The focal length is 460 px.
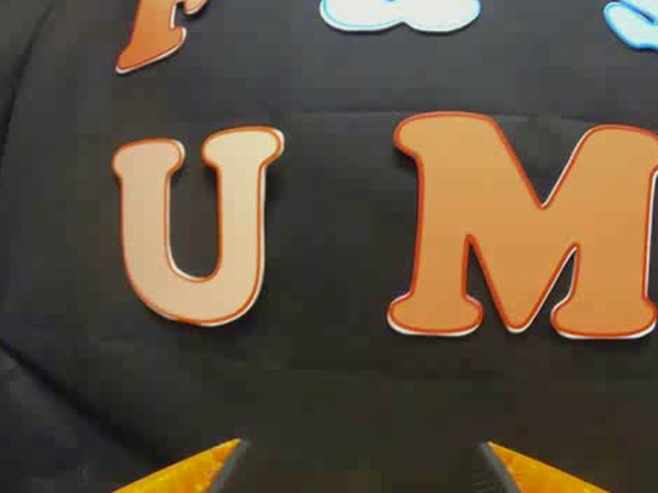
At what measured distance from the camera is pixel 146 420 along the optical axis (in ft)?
1.983

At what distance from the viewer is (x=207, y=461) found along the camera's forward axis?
0.126m

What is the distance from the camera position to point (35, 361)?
0.627 m

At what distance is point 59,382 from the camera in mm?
621

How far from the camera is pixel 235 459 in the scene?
0.417 ft

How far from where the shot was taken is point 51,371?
2.045 ft

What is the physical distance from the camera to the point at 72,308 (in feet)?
2.031
